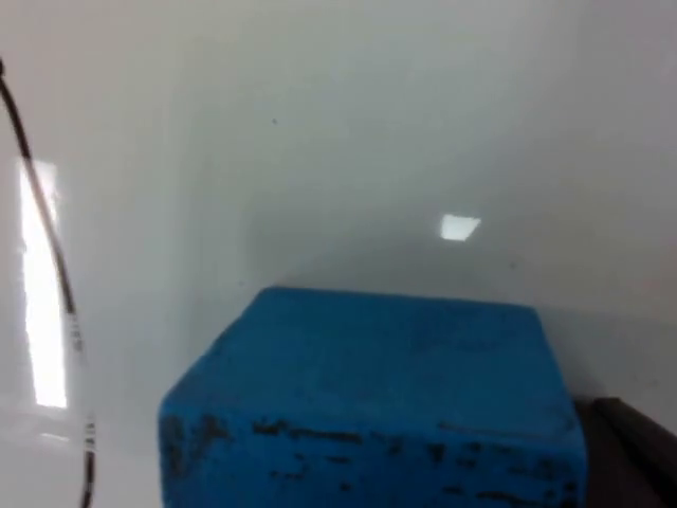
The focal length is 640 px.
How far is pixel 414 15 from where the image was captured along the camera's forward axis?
111mm

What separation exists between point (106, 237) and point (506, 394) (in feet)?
0.28

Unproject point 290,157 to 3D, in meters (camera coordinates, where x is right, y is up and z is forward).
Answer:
(-0.009, 0.022, 0.121)

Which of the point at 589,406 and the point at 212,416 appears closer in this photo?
the point at 212,416

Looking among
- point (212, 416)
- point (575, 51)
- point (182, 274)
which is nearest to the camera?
point (212, 416)

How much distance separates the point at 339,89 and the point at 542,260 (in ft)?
0.16

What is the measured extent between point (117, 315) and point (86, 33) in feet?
0.18

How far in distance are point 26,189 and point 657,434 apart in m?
0.12

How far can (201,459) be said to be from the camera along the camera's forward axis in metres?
0.08

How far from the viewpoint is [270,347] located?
0.10 meters

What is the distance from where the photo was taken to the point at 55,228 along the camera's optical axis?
13.4 centimetres

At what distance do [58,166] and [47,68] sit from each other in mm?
19

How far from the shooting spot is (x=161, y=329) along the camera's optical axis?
0.443ft

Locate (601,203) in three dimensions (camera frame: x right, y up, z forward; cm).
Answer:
(4.6, 1.2, 11.3)

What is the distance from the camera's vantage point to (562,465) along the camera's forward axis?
0.07 m

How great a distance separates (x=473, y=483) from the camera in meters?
0.08

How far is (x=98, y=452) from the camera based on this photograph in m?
0.15

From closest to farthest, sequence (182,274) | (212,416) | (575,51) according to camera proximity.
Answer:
(212,416) → (575,51) → (182,274)

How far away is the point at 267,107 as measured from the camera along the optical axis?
0.392 feet

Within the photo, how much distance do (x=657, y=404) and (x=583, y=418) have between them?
0.068ft

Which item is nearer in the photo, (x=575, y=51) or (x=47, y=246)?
(x=575, y=51)

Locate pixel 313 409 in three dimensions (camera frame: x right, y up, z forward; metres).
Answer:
(-0.003, -0.017, 0.081)

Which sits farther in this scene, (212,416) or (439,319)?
(439,319)
